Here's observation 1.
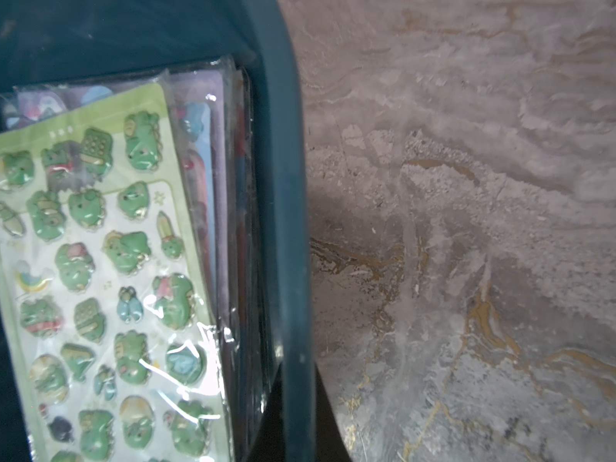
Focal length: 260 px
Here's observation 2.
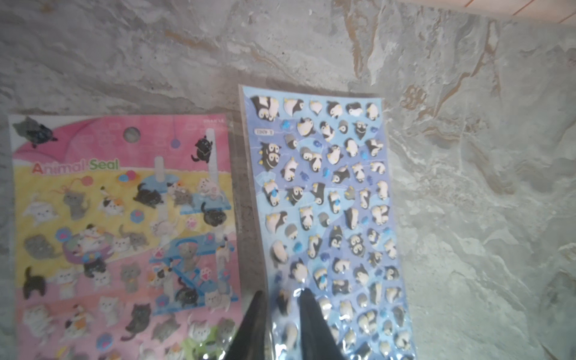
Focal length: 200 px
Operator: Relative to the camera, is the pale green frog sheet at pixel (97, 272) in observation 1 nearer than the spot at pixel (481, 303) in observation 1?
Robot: yes
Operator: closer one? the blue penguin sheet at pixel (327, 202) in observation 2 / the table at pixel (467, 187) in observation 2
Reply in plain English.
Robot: Measured from the camera, the closer of the blue penguin sheet at pixel (327, 202) in observation 2 and the table at pixel (467, 187) in observation 2 is the blue penguin sheet.
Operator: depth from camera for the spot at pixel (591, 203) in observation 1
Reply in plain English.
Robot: The photo places the spot at pixel (591, 203) in observation 1 at a depth of 132 mm.
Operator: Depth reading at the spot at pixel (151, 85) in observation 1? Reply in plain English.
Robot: The distance between the lens and the spot at pixel (151, 85) in observation 1 is 83 mm.
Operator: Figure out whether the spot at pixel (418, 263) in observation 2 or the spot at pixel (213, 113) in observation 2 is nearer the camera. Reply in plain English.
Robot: Of the spot at pixel (418, 263) in observation 2 and the spot at pixel (213, 113) in observation 2, the one nearer the lens is the spot at pixel (213, 113) in observation 2.
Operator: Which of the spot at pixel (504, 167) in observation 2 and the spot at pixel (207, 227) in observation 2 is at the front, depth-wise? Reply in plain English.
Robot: Of the spot at pixel (207, 227) in observation 2 and the spot at pixel (504, 167) in observation 2, the one nearer the lens is the spot at pixel (207, 227) in observation 2.
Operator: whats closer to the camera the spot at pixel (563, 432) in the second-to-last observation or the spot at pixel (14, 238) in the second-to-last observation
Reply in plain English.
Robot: Of the spot at pixel (563, 432) in the second-to-last observation and the spot at pixel (14, 238) in the second-to-last observation, the shallower in depth is the spot at pixel (14, 238) in the second-to-last observation.
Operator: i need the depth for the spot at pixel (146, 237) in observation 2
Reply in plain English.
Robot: The camera's distance to the spot at pixel (146, 237) in observation 2 comes out to 101 mm.
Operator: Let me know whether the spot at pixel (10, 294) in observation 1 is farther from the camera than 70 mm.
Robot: yes
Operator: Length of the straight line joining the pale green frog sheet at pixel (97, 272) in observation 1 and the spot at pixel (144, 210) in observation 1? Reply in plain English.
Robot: The distance separating the pale green frog sheet at pixel (97, 272) in observation 1 and the spot at pixel (144, 210) in observation 1 is roughly 31 mm.
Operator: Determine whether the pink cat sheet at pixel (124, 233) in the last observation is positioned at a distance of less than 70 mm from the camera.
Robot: no
